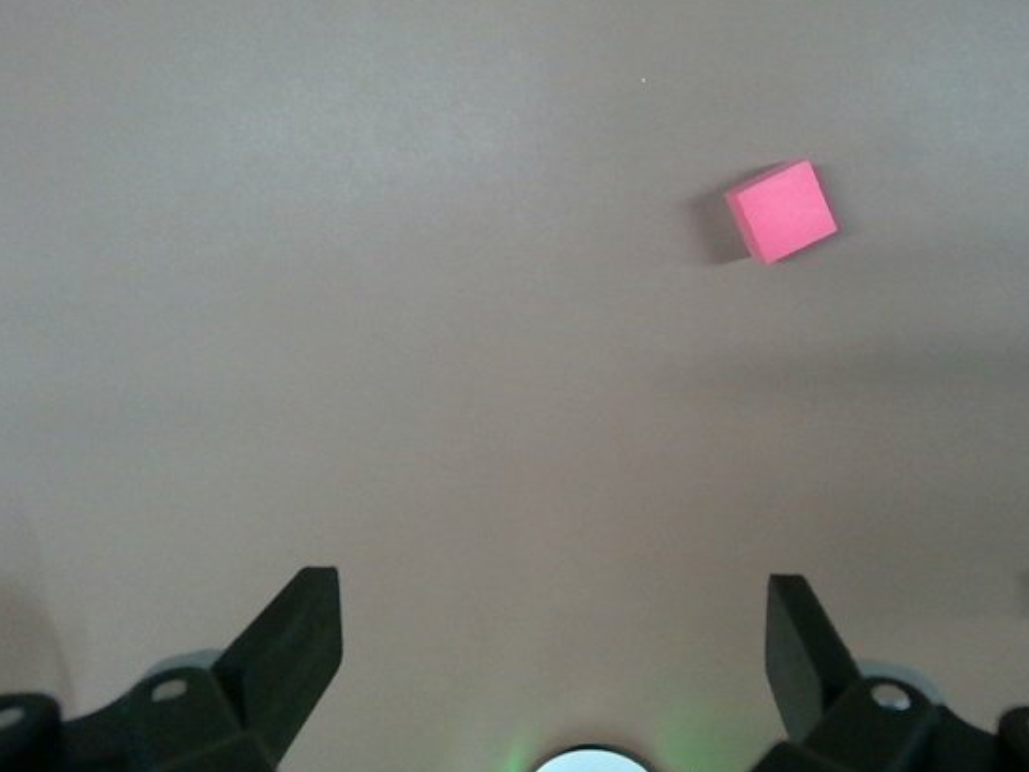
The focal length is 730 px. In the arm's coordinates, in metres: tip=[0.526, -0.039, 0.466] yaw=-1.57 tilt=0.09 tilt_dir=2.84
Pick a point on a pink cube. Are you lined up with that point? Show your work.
Pink cube: pixel (778, 208)
Spot straight below the gripper: (603, 316)
Gap right in the picture ≈ 0.136 m
Gap up in the picture ≈ 0.089 m
Picture right, in the arm's axes = (cos(yaw), sin(yaw)) = (cos(-1.57), sin(-1.57)) = (0.001, -1.000)
Picture up, in the arm's axes = (-sin(yaw), cos(yaw)) = (1.000, 0.001)
Move = gap right × picture right + gap up × picture up = 0.136 × (0.001, -1.000) + 0.089 × (1.000, 0.001) = (0.089, -0.136) m
Target = tip + move = (0.526, -0.039) + (0.089, -0.136) = (0.615, -0.175) m
Distance to move = √(0.089² + (-0.136)²) = 0.163 m
Lined up (within 0.02 m)? 0.163 ≥ 0.02, so no
